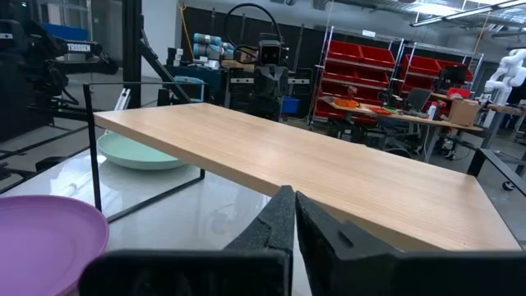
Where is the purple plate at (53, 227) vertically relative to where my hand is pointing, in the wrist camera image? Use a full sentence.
The vertical component of the purple plate at (53, 227)'s offset from the gripper axis, in the wrist image, is 14.0 centimeters down.
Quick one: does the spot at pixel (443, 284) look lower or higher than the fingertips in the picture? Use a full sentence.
The spot at pixel (443, 284) is lower in the picture.
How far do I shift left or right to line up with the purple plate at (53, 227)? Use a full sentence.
In the left-right direction, the purple plate at (53, 227) is displaced from the claw by 25.9 centimeters left.
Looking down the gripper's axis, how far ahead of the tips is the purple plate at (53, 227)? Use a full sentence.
Looking down the gripper's axis, the fingertips are behind the purple plate at (53, 227) by 16.1 centimeters.
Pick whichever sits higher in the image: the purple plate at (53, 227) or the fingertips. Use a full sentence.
The fingertips are higher in the image.
